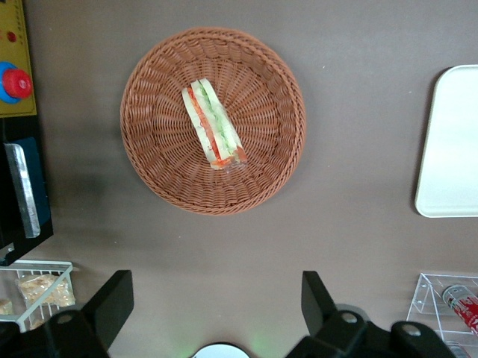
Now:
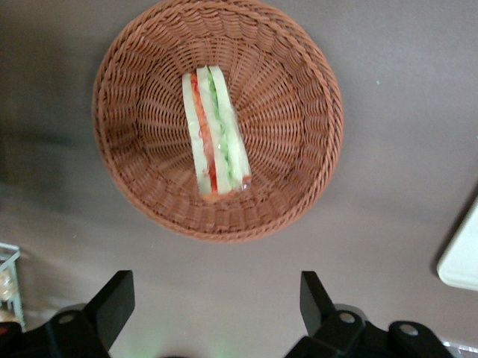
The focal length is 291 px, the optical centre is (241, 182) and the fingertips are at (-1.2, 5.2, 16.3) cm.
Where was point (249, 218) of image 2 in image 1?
[252, 189]
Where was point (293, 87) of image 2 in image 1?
[263, 83]
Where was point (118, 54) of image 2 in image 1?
[135, 84]
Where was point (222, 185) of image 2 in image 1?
[223, 153]
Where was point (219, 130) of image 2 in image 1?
[214, 118]
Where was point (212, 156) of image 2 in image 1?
[212, 136]
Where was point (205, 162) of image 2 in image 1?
[208, 141]
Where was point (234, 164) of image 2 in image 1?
[229, 138]
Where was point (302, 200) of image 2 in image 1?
[288, 164]
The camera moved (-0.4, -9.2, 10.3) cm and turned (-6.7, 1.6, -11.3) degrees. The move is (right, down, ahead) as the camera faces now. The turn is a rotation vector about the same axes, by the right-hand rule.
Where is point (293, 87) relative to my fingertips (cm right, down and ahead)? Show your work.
Same point in image 1: (263, 83)
Lens distortion: small
Corrected for the turn = (263, 83) rotated by (6.7, -1.6, 11.3) degrees = (279, 50)
Disparity in y = 50 - 87 = -37 px
Pixels from centre = 50 - 182 = -132 px
Depth = (focal length * move down - pixels from centre * move ahead) / disparity = (291 * (-9.2) - (-132) * 10.3) / (-37) = (-2677.2 - (-1359.6)) / (-37) = -1317.6 / (-37) = 35.6 cm
Right of the camera ≈ 6.5 cm
Down from the camera ≈ -11.8 cm
Offset = (right, down, depth) - fingertips = (6.5, -11.8, 35.6) - (-1.2, 5.2, 16.3) = (7.7, -17.0, 19.3) cm
Between the fingers? no
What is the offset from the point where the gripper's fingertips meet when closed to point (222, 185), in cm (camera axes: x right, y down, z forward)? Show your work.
Same point in image 1: (223, 153)
Lens distortion: small
Corrected for the turn = (223, 153) rotated by (6.7, -1.6, 11.3) degrees = (224, 114)
Disparity in y = 114 - 185 = -71 px
Pixels from centre = 114 - 182 = -68 px
Depth = (focal length * move down - pixels from centre * move ahead) / disparity = (291 * (-9.2) - (-68) * 10.3) / (-71) = (-2677.2 - (-700.4)) / (-71) = -1976.8 / (-71) = 27.8 cm
Right of the camera = (x - centre x) * depth / focal length = (222 - 241) * 27.8 / 291 = -1.8 cm
Down from the camera = (y - centre y) * depth / focal length = (185 - 182) * 27.8 / 291 = 0.3 cm
Offset = (right, down, depth) - fingertips = (-1.8, 0.3, 27.8) - (-1.2, 5.2, 16.3) = (-0.6, -4.9, 11.5) cm
Between the fingers? no
